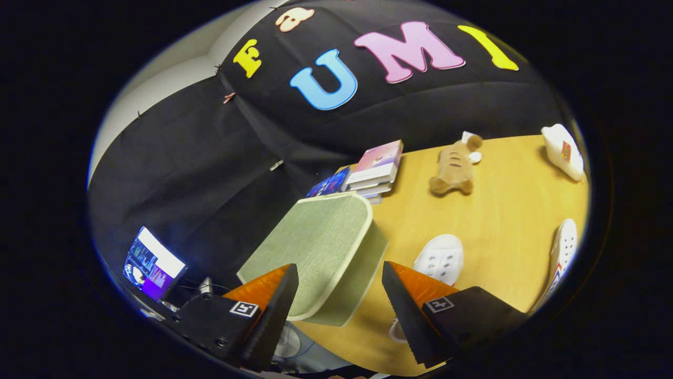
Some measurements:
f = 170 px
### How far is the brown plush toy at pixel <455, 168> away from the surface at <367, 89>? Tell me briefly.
About 52 cm apart.

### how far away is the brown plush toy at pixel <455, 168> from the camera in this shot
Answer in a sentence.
I'd estimate 37 cm.

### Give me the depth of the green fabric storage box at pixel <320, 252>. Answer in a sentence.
Its depth is about 24 cm.

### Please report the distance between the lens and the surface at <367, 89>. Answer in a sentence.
Its depth is about 59 cm.

